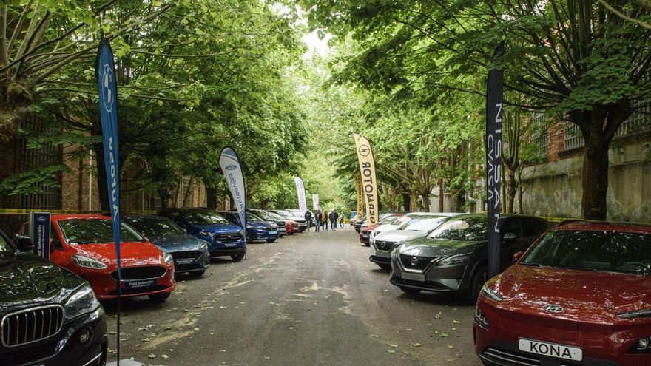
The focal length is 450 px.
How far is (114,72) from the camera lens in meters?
4.96

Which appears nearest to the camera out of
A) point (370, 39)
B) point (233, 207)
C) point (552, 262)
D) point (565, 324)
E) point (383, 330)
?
point (565, 324)

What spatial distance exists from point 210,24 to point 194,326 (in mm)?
7988

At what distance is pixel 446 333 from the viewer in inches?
247

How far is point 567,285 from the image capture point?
4414 millimetres

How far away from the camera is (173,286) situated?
26.1ft

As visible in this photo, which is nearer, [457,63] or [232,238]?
[457,63]

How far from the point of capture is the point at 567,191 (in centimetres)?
1546

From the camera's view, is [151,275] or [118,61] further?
[118,61]

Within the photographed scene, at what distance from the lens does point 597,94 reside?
7453 mm

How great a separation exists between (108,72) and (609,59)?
7.70 meters

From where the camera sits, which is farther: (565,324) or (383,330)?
(383,330)

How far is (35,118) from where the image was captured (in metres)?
16.3

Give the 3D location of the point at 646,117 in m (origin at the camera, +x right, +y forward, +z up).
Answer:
(8.18, 11.34, 1.66)

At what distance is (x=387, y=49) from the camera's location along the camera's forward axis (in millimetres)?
9391

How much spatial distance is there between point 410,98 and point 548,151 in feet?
32.2

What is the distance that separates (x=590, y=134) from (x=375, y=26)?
16.6 feet

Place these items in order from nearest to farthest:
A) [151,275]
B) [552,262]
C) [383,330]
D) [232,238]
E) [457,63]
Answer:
[552,262]
[383,330]
[151,275]
[457,63]
[232,238]

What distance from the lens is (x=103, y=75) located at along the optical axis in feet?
15.9

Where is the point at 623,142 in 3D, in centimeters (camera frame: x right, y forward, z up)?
(815, 1220, 111)

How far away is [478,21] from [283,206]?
59094mm

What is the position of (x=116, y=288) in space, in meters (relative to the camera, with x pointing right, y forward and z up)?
(-3.35, 7.14, -1.70)

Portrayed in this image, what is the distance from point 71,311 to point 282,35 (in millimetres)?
8406
